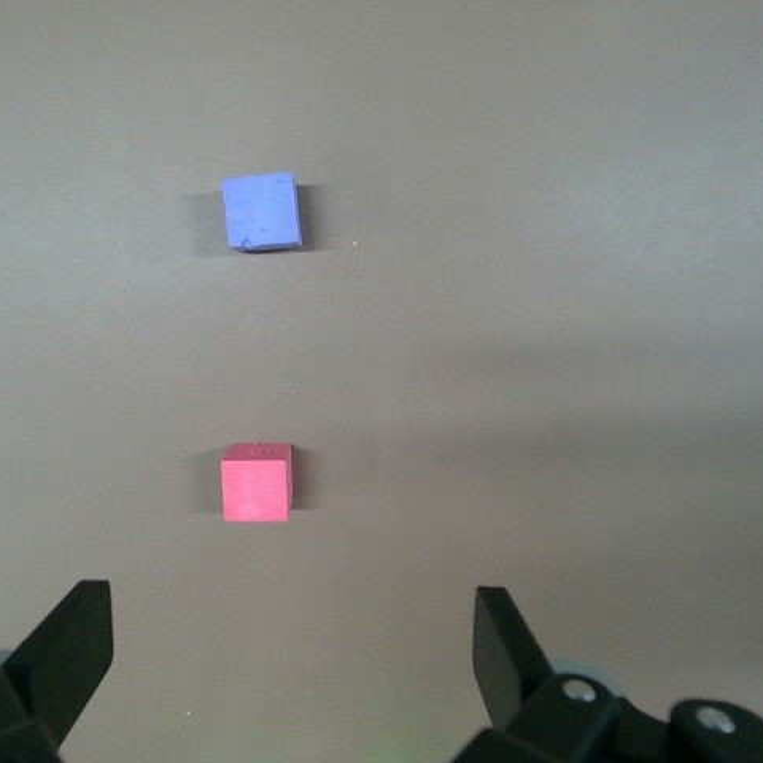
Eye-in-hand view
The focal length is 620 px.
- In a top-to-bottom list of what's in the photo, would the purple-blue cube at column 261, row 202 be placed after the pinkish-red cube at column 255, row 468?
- No
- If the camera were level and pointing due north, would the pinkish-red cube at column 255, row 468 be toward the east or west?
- West
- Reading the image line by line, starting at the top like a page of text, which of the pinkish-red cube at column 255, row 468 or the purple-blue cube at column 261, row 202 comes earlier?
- The purple-blue cube
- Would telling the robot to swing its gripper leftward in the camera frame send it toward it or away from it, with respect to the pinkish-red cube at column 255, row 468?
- Toward it
